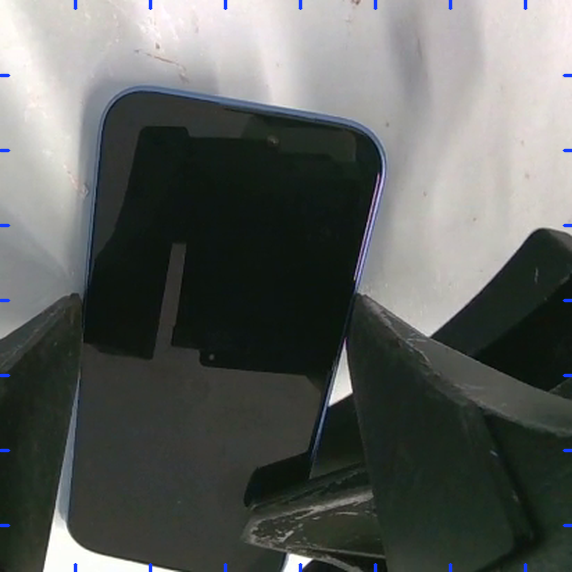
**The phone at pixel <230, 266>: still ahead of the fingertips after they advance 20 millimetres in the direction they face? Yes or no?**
No.

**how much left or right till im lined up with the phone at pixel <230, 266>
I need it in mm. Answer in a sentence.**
Laterally, the phone at pixel <230, 266> lies away from the gripper tips by 5 millimetres to the right.

